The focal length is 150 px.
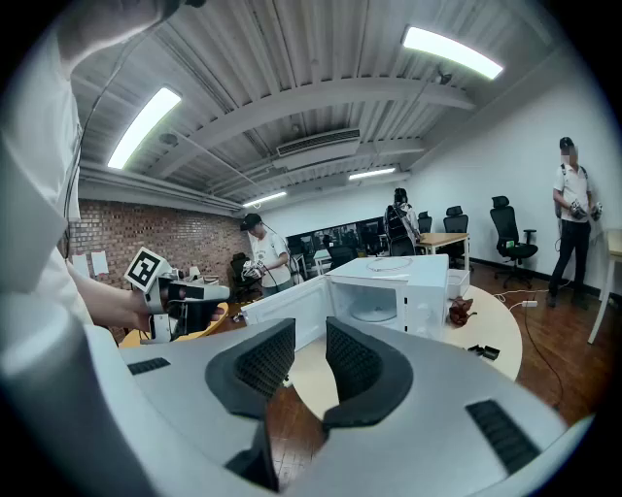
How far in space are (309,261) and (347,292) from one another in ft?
13.733

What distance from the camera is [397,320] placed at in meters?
0.406

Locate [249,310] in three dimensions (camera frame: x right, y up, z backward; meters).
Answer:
(-0.193, -0.203, -0.431)

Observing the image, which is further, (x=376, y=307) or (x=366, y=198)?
(x=366, y=198)

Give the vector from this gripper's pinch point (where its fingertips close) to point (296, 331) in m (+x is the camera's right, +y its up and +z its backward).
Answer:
(-0.042, -0.276, -0.418)

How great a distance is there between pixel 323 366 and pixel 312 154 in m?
2.956

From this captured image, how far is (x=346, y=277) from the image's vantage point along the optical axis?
0.545 meters

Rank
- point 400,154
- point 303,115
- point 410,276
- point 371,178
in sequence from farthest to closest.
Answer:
point 371,178 > point 400,154 > point 303,115 > point 410,276

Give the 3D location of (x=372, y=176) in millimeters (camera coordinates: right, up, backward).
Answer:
(1876, 2110, -3928)

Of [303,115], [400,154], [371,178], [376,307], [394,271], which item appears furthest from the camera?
[371,178]

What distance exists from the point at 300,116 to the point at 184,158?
1841 mm

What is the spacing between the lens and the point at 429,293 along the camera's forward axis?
29.7 centimetres

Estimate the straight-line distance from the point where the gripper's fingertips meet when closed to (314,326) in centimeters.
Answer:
54.3

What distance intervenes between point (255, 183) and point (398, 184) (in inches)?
174.43

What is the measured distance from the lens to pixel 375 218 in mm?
4554

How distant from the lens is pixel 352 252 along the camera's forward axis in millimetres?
2190

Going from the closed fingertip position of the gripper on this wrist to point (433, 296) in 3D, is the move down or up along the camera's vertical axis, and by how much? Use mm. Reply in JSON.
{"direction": "down", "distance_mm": 69}

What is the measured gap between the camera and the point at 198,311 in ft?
0.695

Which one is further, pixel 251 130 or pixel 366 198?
pixel 366 198

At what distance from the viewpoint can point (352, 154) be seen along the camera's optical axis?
2.872 metres

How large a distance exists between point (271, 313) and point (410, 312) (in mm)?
435

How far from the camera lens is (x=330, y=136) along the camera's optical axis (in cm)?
209.4

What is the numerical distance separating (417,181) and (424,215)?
111.2cm

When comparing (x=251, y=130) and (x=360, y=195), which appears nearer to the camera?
(x=251, y=130)

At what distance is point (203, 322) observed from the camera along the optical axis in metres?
0.219

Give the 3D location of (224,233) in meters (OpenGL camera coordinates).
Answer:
(-2.469, 0.397, -3.945)

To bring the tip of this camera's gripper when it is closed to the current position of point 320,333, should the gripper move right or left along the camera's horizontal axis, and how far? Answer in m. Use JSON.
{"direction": "right", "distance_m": 0.053}
